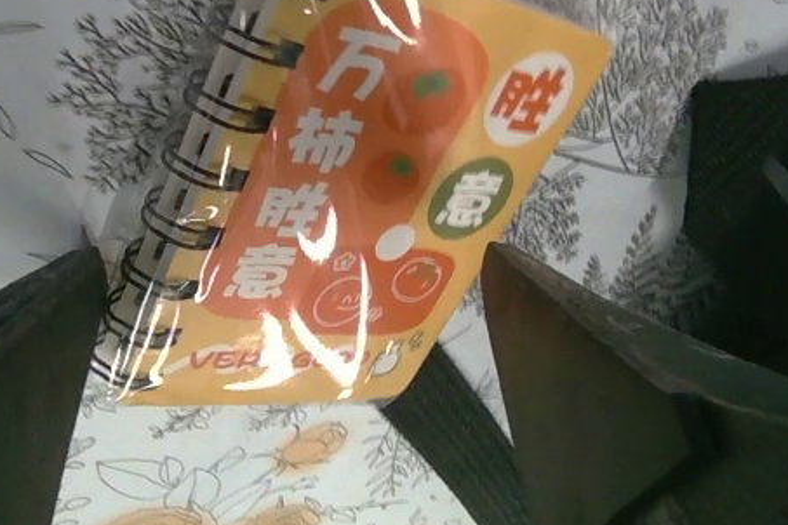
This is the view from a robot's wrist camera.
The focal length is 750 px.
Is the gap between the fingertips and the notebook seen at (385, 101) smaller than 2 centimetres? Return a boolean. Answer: false
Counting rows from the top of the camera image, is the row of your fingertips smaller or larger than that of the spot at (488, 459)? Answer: smaller
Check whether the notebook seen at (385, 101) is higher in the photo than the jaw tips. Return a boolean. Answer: true
